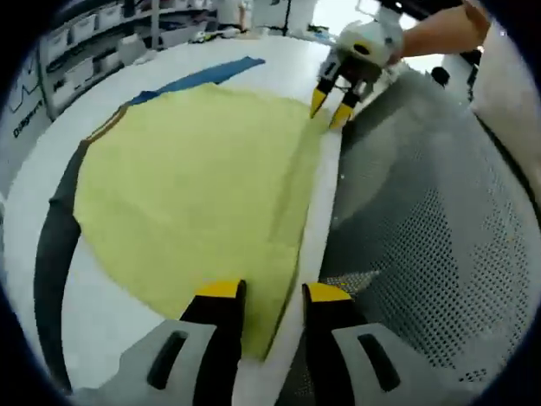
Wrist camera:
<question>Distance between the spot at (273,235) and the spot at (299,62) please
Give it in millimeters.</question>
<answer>642</answer>
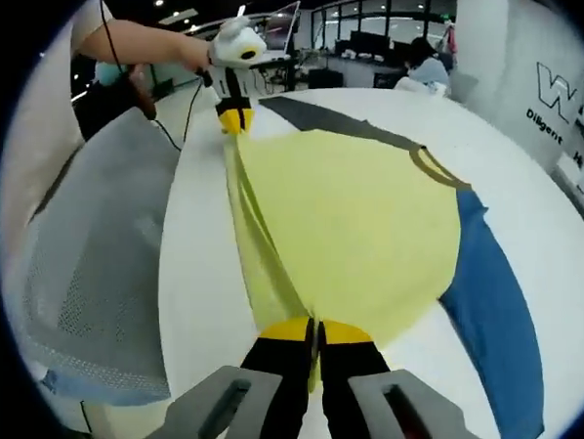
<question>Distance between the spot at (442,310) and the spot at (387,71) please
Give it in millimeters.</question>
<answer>2358</answer>
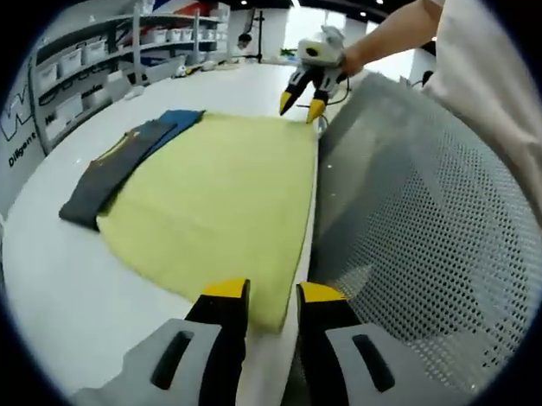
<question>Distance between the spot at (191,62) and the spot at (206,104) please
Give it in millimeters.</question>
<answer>3634</answer>
